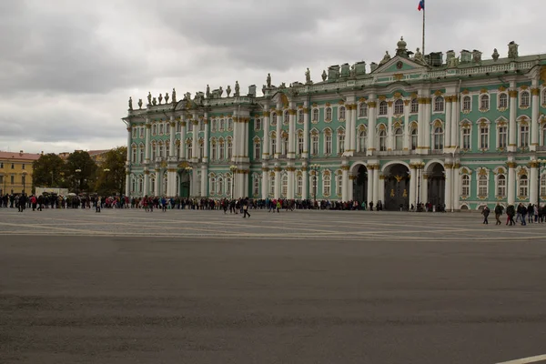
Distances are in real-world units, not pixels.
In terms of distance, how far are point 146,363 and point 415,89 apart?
227ft

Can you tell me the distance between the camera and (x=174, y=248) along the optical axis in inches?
890

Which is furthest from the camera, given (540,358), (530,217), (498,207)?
(530,217)

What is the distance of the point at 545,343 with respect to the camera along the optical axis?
949 centimetres

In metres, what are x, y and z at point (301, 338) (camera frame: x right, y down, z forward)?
(0.41, 2.25, 9.62)

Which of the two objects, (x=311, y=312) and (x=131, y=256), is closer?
(x=311, y=312)

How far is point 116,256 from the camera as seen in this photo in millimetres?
19891

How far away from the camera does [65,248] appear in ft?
72.1

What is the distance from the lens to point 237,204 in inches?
2598

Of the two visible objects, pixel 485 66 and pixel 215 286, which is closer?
pixel 215 286

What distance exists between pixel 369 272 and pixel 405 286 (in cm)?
228

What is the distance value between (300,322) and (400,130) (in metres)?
67.5

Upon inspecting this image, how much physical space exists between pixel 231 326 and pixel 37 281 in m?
6.17

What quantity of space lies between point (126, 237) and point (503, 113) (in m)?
51.7

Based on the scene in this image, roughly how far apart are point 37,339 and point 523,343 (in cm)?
681

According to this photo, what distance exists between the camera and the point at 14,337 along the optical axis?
9.49 meters

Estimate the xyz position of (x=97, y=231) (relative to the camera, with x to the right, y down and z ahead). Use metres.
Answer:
(-7.99, 2.26, 30.64)

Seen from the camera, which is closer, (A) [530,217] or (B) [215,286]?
(B) [215,286]

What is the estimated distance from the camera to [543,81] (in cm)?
6581

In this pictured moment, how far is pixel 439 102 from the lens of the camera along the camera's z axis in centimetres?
7356

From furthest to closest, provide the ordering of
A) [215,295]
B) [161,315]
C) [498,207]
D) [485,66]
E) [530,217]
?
[485,66] > [530,217] > [498,207] > [215,295] > [161,315]

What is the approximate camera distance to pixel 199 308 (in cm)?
1177

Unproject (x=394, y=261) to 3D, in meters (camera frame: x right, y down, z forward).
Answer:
(3.53, 2.31, 19.53)
